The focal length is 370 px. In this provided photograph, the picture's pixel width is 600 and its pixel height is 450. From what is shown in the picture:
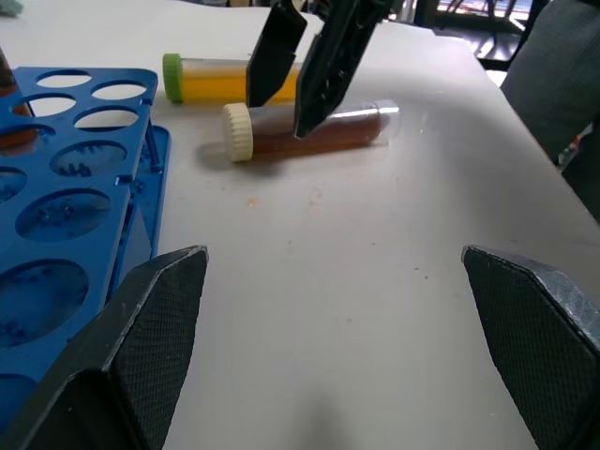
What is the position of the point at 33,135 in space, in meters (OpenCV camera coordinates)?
(-0.124, -0.043, 0.170)

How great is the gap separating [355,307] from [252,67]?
18.1 cm

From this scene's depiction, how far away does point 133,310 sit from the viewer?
0.063m

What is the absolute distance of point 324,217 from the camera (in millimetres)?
197

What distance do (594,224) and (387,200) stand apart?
0.122 metres

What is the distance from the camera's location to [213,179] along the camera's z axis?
8.49 inches

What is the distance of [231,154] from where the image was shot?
223 millimetres

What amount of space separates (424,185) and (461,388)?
0.131 m

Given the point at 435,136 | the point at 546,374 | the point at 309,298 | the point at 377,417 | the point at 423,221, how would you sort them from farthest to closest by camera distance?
the point at 435,136 > the point at 423,221 > the point at 309,298 > the point at 377,417 > the point at 546,374

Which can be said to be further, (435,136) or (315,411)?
(435,136)

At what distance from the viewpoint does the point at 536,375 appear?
69mm

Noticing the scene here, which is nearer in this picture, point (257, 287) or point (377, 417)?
point (377, 417)

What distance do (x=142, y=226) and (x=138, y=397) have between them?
9.6 cm

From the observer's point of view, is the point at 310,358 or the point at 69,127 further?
the point at 69,127

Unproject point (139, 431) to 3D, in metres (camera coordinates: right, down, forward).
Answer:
(-0.027, 0.034, 0.061)

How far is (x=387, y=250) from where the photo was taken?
181mm

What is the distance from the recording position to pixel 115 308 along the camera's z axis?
0.211 feet

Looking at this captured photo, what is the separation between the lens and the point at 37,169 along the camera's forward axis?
140 millimetres

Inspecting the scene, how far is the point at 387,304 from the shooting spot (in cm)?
15.6

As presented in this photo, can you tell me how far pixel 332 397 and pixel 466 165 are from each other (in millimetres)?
191

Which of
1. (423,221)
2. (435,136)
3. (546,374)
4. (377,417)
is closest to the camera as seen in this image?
(546,374)

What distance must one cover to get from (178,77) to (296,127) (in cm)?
12.3

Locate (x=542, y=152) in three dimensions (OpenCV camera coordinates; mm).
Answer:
(184, -56, 275)
